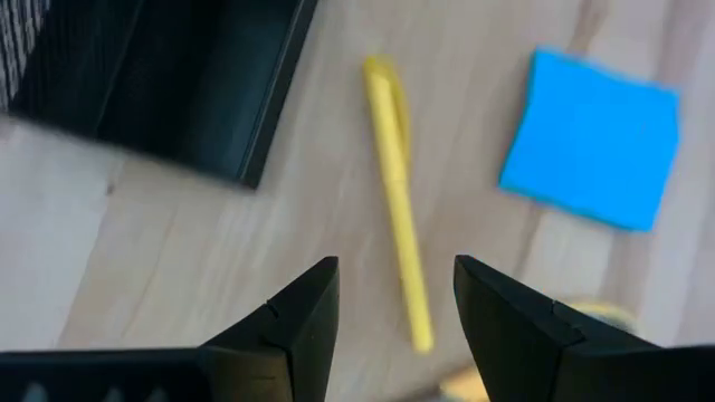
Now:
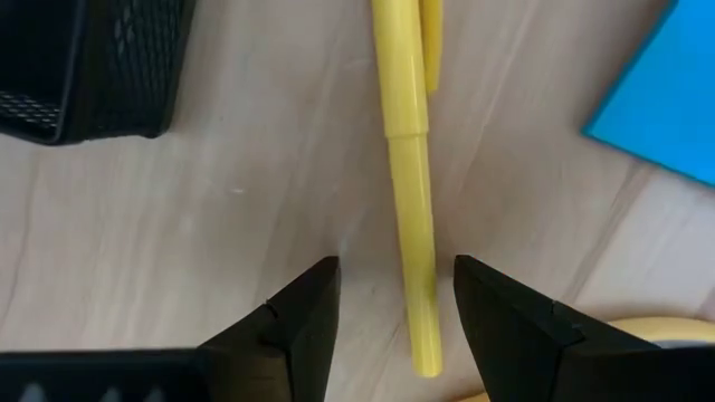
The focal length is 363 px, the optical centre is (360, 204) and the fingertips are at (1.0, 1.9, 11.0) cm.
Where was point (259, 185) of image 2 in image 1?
[307, 226]
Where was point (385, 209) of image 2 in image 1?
[381, 239]
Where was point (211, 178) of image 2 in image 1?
[279, 224]
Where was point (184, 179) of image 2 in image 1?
[263, 221]
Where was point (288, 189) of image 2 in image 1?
[325, 229]
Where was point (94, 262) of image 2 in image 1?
[199, 281]
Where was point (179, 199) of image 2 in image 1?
[257, 238]
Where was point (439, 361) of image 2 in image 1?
[427, 341]
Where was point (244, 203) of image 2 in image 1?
[297, 239]
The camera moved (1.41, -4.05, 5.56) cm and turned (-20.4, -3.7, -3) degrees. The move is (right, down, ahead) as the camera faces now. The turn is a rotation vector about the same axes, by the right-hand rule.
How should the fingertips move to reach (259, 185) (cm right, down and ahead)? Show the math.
Match in image 1: (307, 226)
Lens distortion: small
Without the rotation = (307, 226) rotated by (20.4, 3.7, 3) degrees = (332, 91)
Shift in y = 91 − 185 = -94 px
Pixels from centre = 91 − 204 = -113 px
Depth = (focal length × move down − pixels from centre × move ahead) / shift = (363 × (-4.05) − (-113) × 5.56) / (-94) = (-1470.15 − (-628.28)) / (-94) = -841.87 / (-94) = 9.0 cm
Right of the camera = (x − centre x) × depth / focal length = (259 − 360) × 9.0 / 363 = -2.5 cm
Down from the camera = (y − centre y) × depth / focal length = (185 − 204) × 9.0 / 363 = -0.5 cm
Offset = (right, down, depth) − fingertips = (-2.5, -0.5, 9.0) − (1.0, 1.9, 11.0) = (-3.5, -2.4, -2.0) cm
Between the fingers? no
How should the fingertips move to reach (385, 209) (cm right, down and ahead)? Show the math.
Match in image 1: (381, 239)
Lens distortion: small
Without the rotation = (381, 239) rotated by (20.4, 3.7, 3) degrees = (407, 109)
Shift in y = 109 − 209 = -100 px
Pixels from centre = 109 − 204 = -95 px
Depth = (focal length × move down − pixels from centre × move ahead) / shift = (363 × (-4.05) − (-95) × 5.56) / (-100) = (-1470.15 − (-528.2)) / (-100) = -941.95 / (-100) = 9.4 cm
Right of the camera = (x − centre x) × depth / focal length = (385 − 360) × 9.4 / 363 = 0.6 cm
Down from the camera = (y − centre y) × depth / focal length = (209 − 204) × 9.4 / 363 = 0.1 cm
Offset = (right, down, depth) − fingertips = (0.6, 0.1, 9.4) − (1.0, 1.9, 11.0) = (-0.4, -1.8, -1.6) cm
Between the fingers? no
